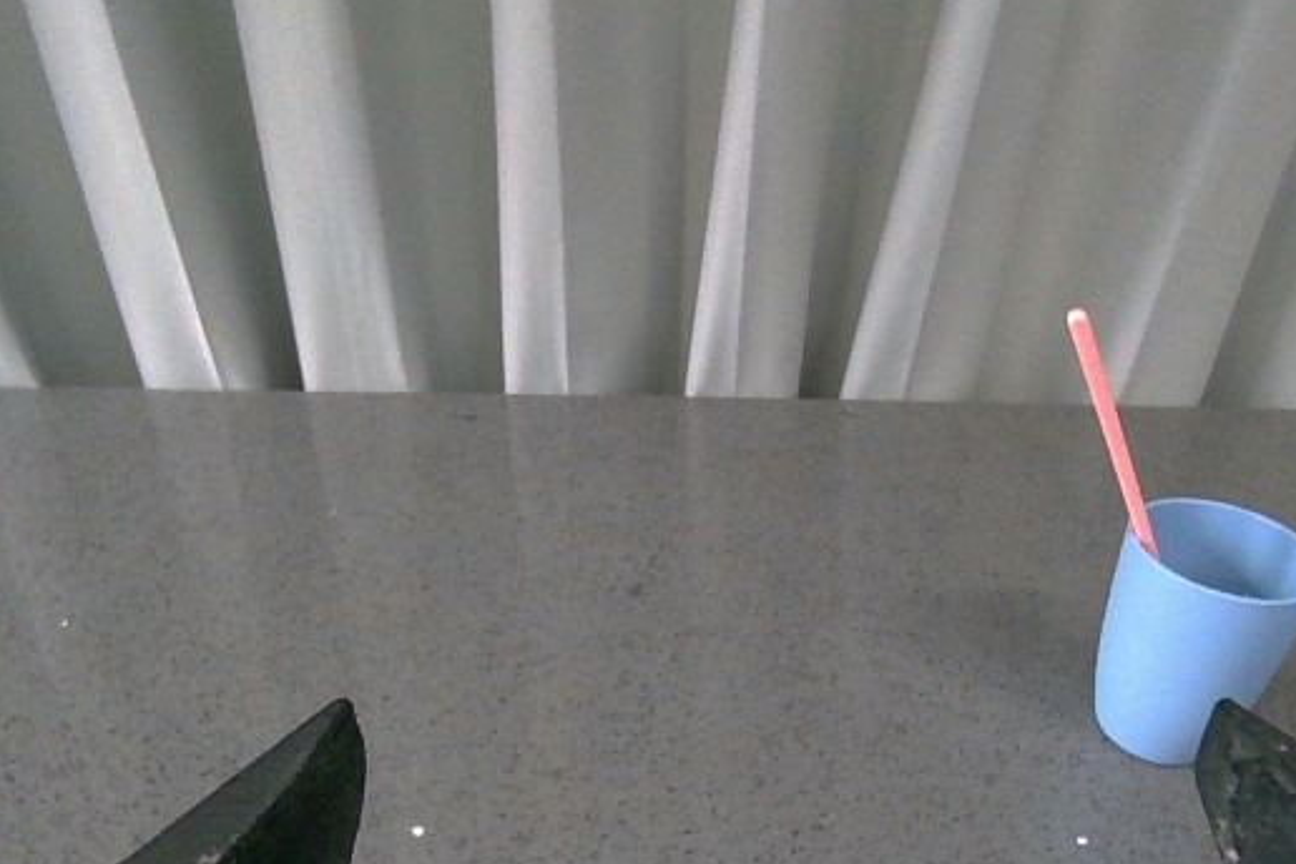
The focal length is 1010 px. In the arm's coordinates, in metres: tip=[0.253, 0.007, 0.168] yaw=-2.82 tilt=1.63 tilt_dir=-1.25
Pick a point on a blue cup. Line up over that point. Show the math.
Blue cup: at (1206, 619)
Going straight down, the gripper lands: below the picture
Error right in the picture ≈ 0.202 m
Error up in the picture ≈ 0.250 m
Picture right, in the arm's axes = (cos(yaw), sin(yaw)) = (cos(-2.82), sin(-2.82)) = (-0.949, -0.316)
Picture up, in the arm's axes = (-sin(yaw), cos(yaw)) = (0.316, -0.949)
Move = error right × picture right + error up × picture up = 0.202 × (-0.949, -0.316) + 0.250 × (0.316, -0.949) = (-0.113, -0.301) m
New position = tip + move = (0.253, 0.007) + (-0.113, -0.301) = (0.140, -0.294) m
Length of the move = √((-0.113)² + (-0.301)²) = 0.322 m
Lined up before the move (within 0.02 m)? 0.322 ≥ 0.02, so no
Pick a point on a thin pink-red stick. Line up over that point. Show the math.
Thin pink-red stick: at (1093, 367)
Going straight down, the gripper lands: below the picture
Error right in the picture ≈ 0.143 m
Error up in the picture ≈ 0.265 m
Picture right, in the arm's axes = (cos(yaw), sin(yaw)) = (cos(-2.82), sin(-2.82)) = (-0.949, -0.316)
Picture up, in the arm's axes = (-sin(yaw), cos(yaw)) = (0.316, -0.949)
Move = error right × picture right + error up × picture up = 0.143 × (-0.949, -0.316) + 0.265 × (0.316, -0.949) = (-0.052, -0.297) m
New position = tip + move = (0.253, 0.007) + (-0.052, -0.297) = (0.201, -0.290) m
Length of the move = √((-0.052)² + (-0.297)²) = 0.302 m
Lined up before the move (within 0.02 m)? 0.302 ≥ 0.02, so no
